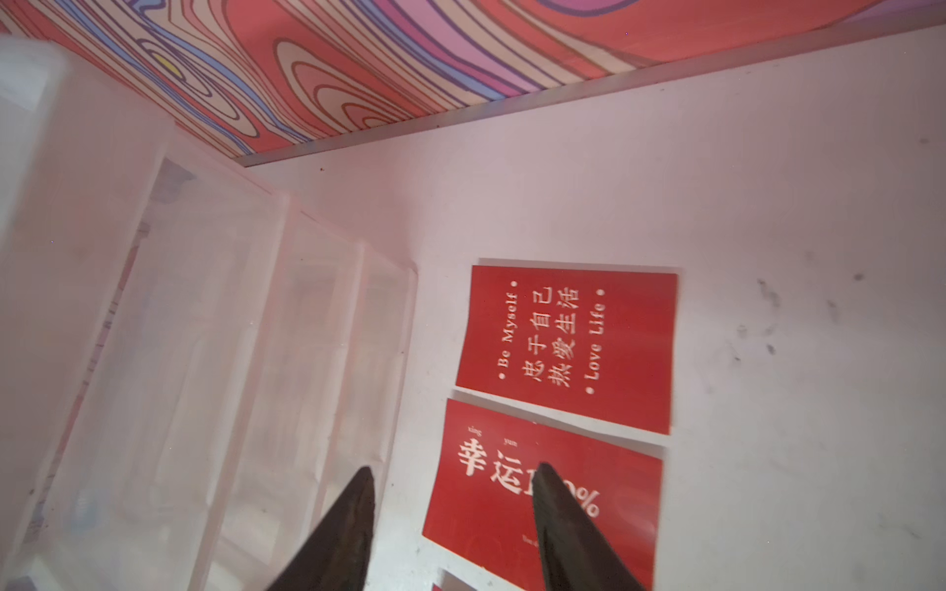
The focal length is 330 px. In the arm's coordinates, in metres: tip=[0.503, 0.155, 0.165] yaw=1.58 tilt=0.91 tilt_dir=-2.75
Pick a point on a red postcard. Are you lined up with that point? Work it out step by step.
Red postcard: at (569, 335)
Where the gripper would land if lowered straight down: (553, 452)
Gap right in the picture ≈ 0.018 m
Gap up in the picture ≈ 0.073 m
Picture right, in the arm's axes = (cos(yaw), sin(yaw)) = (cos(1.58), sin(1.58)) = (-0.009, 1.000)
Picture up, in the arm's axes = (-sin(yaw), cos(yaw)) = (-1.000, -0.009)
Move = gap right × picture right + gap up × picture up = 0.018 × (-0.009, 1.000) + 0.073 × (-1.000, -0.009) = (-0.073, 0.017) m
Goal = tip + move = (0.503, 0.155) + (-0.073, 0.017) = (0.430, 0.172) m
Length of the move = √((-0.073)² + 0.017²) = 0.075 m
Lined up (within 0.02 m)? 0.075 ≥ 0.02, so no
